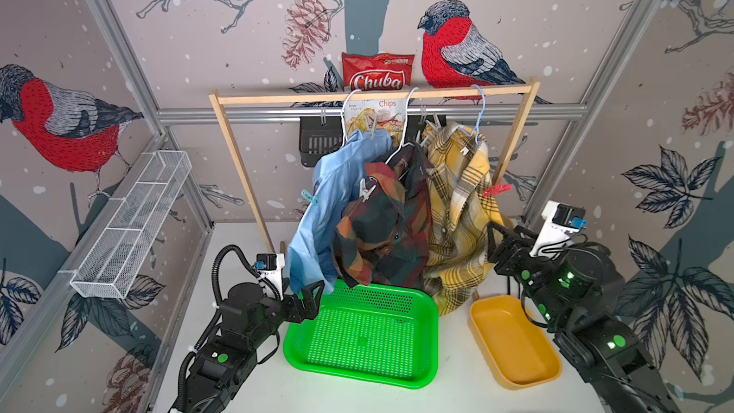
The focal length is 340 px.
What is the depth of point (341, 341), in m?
0.934
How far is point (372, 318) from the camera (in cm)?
98.4
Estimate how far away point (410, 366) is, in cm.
89.0
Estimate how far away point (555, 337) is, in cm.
46.7
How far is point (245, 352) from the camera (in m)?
0.565
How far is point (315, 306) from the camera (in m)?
0.666
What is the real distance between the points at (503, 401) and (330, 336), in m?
0.473
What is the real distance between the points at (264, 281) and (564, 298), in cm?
48.0
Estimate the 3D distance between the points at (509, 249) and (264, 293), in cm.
45.8
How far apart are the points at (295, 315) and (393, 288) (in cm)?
36.7
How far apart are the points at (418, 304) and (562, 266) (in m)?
0.498
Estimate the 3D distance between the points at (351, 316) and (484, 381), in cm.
39.3
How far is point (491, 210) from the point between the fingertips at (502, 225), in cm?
3.8
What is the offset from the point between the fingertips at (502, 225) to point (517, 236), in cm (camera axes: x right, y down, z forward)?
-1.3, 2.4, -8.3
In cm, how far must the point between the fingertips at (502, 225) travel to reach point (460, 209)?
9.5
